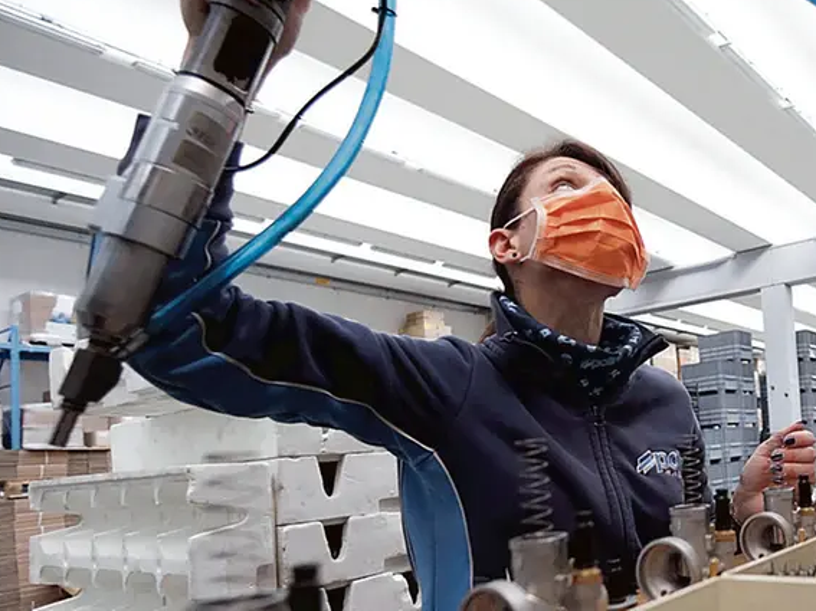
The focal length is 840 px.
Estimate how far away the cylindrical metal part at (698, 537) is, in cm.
77.8
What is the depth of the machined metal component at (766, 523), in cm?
95.1
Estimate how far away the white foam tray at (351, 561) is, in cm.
251.2
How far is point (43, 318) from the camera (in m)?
4.516
